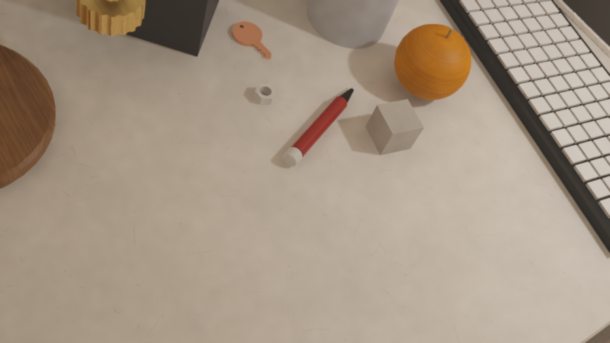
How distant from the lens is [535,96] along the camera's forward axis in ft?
2.14

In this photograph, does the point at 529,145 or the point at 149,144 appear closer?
the point at 149,144

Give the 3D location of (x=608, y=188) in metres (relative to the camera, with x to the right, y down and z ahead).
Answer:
(0.268, 0.015, 0.610)

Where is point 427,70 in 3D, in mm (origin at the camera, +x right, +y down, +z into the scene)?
(104, -86, 590)

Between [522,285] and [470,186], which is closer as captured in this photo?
[522,285]

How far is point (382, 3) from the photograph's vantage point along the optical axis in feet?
1.99

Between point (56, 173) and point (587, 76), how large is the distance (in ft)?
1.66

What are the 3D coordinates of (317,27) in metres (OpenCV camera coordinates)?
(0.012, -0.134, 0.645)

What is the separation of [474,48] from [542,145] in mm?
122

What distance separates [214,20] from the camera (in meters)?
0.62

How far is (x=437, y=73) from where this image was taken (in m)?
0.59

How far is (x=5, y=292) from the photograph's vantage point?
0.45m

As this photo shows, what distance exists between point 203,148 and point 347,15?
18.3cm

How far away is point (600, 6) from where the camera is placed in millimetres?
774

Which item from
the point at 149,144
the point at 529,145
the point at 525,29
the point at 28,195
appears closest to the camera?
the point at 28,195

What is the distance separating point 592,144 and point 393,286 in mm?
254

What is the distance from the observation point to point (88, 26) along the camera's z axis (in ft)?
1.60

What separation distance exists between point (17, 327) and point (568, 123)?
0.49m

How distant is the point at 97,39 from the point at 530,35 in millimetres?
421

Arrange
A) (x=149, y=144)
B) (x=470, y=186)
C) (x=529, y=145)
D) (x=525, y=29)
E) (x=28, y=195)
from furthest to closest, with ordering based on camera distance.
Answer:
(x=525, y=29)
(x=529, y=145)
(x=470, y=186)
(x=149, y=144)
(x=28, y=195)

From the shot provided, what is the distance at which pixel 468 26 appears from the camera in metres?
0.69

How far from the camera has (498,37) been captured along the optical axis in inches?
27.11

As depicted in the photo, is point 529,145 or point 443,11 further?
point 443,11
